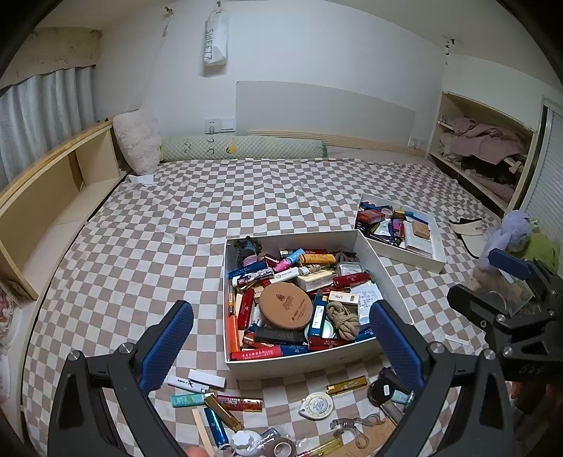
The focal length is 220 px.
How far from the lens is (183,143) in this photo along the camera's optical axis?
970mm

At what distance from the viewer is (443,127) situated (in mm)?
1108

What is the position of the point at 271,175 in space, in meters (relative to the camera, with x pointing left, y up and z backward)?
(0.032, 0.285, -0.913)

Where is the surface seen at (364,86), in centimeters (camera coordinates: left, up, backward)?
(-51.0, 92.1, -96.9)

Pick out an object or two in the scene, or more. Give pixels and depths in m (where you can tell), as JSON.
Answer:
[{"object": "gold bar lighter", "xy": [347, 386], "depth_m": 0.310}, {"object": "brown round disc", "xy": [286, 307], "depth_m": 0.356}, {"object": "round tape measure", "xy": [318, 404], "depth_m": 0.280}, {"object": "purple plush toy", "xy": [507, 239]}, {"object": "coiled rope", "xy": [343, 320]}, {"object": "large white box", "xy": [310, 362], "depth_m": 0.294}]

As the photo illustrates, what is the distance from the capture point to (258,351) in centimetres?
28.7

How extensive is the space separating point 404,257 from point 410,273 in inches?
2.00

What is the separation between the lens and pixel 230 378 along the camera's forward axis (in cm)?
32.3

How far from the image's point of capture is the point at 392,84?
954mm

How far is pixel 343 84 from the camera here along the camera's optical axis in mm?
963

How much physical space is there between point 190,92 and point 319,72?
2.326 ft

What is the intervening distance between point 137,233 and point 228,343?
1.608 feet

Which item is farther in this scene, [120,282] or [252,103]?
[252,103]

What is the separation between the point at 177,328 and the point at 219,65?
4.002 feet

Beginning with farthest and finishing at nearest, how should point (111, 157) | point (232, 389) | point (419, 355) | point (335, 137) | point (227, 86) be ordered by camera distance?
1. point (335, 137)
2. point (227, 86)
3. point (111, 157)
4. point (232, 389)
5. point (419, 355)

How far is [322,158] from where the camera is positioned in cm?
107.7

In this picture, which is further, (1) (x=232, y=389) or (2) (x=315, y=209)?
(2) (x=315, y=209)

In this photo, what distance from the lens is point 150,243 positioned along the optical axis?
1.815 ft
